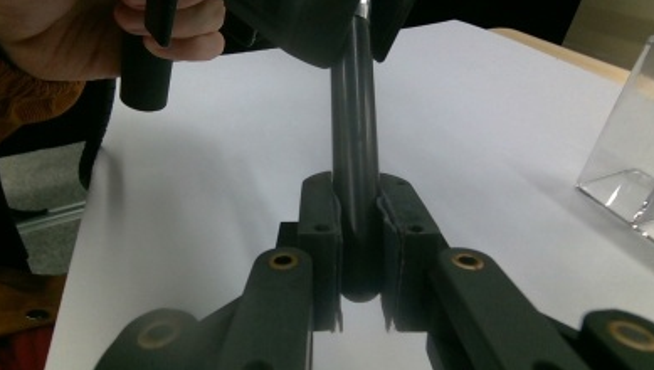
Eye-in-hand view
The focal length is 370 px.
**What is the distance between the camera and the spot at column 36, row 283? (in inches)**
13.7 inches.

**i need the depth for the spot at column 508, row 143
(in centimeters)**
29.7 centimeters.

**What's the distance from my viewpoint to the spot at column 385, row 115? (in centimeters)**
34.0 centimeters.

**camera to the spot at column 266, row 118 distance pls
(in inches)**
13.5 inches.

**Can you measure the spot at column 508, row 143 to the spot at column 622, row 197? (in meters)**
0.091 meters.

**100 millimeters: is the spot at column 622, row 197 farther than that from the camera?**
Yes.

